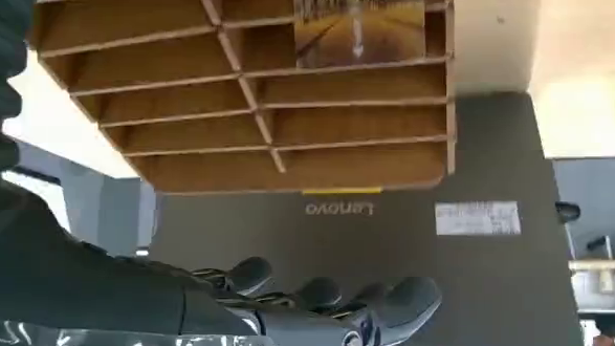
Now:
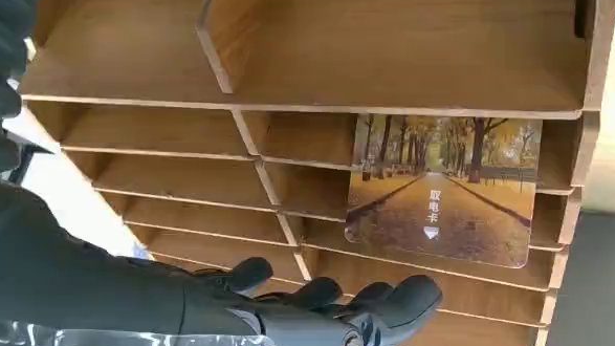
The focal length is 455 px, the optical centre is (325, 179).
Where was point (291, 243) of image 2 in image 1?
[252, 106]
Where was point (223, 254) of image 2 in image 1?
[193, 140]
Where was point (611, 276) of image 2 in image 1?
[508, 138]
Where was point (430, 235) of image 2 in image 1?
[357, 52]
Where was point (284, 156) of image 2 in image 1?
[241, 20]
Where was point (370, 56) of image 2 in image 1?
out of view
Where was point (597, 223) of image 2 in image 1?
[495, 101]
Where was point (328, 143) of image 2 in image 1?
[273, 3]
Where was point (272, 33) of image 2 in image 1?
out of view
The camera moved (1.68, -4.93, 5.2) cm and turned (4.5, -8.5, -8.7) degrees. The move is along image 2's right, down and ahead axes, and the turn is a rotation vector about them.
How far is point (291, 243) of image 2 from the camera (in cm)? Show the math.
Same point in image 1: (252, 106)
Lens distortion: small
With the camera's turn undone = (252, 106) rotated by (-4.5, 8.5, 8.7) degrees = (329, 138)
Shift in y = 138 - 243 = -105 px
Pixels from centre = 138 - 179 = -41 px
Depth = (focal length * move down - pixels from centre * move ahead) / shift = (455 * (-4.93) - (-41) * 5.2) / (-105) = (-2243.15 - (-213.2)) / (-105) = -2029.95 / (-105) = 19.3 cm
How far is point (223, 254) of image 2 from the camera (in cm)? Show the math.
Same point in image 1: (193, 140)
Lens distortion: small
With the camera's turn undone = (193, 140) rotated by (-4.5, 8.5, 8.7) degrees = (268, 163)
Shift in y = 163 - 254 = -91 px
Pixels from centre = 163 - 179 = -16 px
Depth = (focal length * move down - pixels from centre * move ahead) / shift = (455 * (-4.93) - (-16) * 5.2) / (-91) = (-2243.15 - (-83.2)) / (-91) = -2159.95 / (-91) = 23.7 cm
